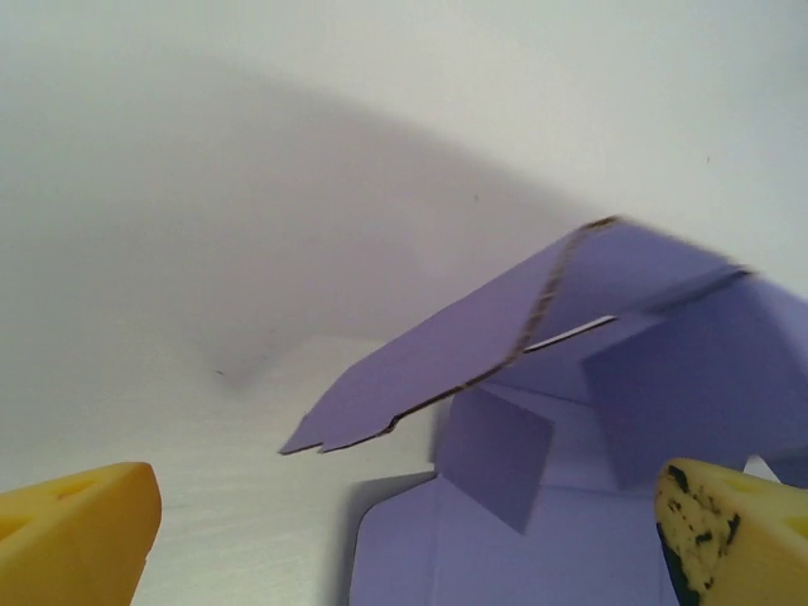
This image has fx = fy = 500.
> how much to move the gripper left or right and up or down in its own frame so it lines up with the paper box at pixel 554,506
Right by 2.6 inches, then down by 4.1 inches.
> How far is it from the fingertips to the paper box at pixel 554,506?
About 6.0 inches.
